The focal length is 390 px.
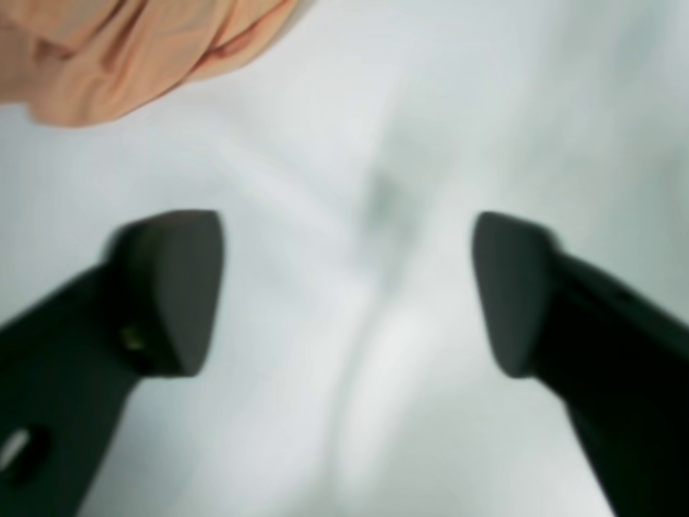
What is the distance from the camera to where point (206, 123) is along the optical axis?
299 millimetres

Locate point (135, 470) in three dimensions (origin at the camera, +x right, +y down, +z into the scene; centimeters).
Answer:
(-14.0, 14.2, 26.2)

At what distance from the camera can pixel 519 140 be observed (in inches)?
9.85

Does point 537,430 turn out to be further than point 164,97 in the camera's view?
No

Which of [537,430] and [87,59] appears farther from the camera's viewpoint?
[87,59]

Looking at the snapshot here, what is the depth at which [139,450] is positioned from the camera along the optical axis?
0.264m

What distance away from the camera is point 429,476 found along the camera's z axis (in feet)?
0.745

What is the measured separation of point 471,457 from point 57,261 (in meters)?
0.325

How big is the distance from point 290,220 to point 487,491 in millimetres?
203

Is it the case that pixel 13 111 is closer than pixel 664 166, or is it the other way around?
pixel 664 166

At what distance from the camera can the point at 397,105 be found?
27.0 cm

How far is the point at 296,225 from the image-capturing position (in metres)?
0.270

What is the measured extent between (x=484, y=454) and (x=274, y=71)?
0.963 feet

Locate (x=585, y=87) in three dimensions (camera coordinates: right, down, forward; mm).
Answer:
(152, -108, 248)

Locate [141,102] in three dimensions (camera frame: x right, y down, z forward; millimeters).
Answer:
(-160, -123, 309)

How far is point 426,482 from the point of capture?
8.94 inches

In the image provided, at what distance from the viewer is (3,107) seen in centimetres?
34.3

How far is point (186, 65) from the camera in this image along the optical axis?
299 mm

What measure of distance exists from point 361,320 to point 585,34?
0.235m

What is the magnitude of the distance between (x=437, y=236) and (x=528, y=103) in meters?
0.105

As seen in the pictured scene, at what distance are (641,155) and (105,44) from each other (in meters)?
0.397
